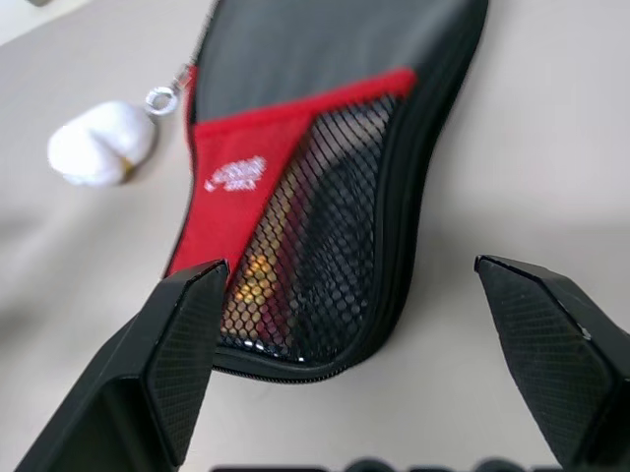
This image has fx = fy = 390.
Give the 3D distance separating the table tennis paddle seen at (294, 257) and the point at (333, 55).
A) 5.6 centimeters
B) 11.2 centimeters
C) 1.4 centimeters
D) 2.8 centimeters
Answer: B
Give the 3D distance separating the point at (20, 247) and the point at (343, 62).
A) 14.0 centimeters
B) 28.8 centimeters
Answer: B
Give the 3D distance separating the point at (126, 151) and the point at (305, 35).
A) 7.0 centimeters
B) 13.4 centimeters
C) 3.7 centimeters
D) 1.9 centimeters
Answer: B
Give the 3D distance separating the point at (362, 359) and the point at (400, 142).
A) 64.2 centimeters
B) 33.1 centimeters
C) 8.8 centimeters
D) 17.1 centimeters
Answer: C
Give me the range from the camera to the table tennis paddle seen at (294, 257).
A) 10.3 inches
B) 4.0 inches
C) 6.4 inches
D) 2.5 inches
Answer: C
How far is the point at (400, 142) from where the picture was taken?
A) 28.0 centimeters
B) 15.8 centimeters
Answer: B
